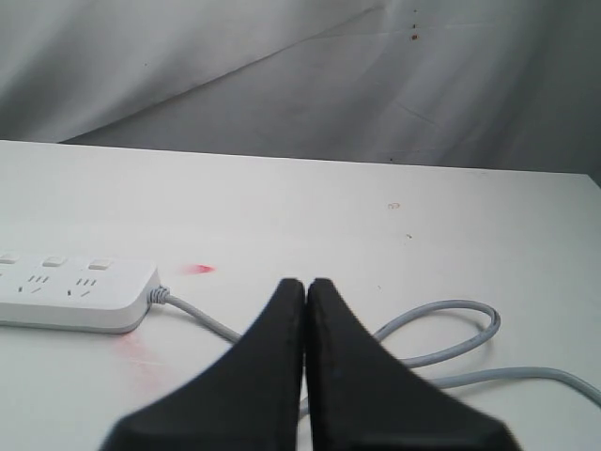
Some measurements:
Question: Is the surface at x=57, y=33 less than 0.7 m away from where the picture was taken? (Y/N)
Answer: N

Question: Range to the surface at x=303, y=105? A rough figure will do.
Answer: approximately 99 cm

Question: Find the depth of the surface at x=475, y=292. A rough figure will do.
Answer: approximately 44 cm

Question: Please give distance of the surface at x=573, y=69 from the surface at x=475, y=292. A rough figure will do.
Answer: approximately 70 cm

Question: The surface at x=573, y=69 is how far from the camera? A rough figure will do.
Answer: approximately 92 cm

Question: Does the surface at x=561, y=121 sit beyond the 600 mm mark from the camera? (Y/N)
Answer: Y

